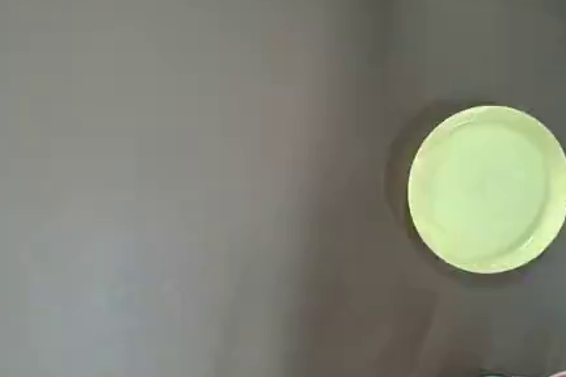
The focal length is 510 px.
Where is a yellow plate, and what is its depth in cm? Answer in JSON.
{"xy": [489, 191], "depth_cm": 57.7}
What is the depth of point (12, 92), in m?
0.554
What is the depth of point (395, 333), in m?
0.587
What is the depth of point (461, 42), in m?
0.570
